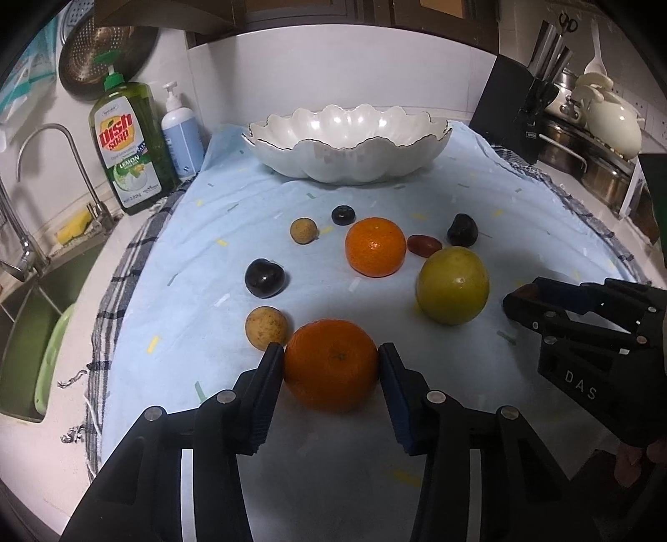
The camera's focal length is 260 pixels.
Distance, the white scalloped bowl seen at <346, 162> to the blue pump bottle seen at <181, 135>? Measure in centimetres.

28.9 centimetres.

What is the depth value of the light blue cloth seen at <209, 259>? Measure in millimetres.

212 millimetres.

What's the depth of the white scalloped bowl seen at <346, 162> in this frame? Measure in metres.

0.236 metres.

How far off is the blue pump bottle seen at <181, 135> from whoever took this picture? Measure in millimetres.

310 millimetres.

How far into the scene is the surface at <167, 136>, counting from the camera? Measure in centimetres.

30.3 centimetres.

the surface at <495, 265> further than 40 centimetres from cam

No.

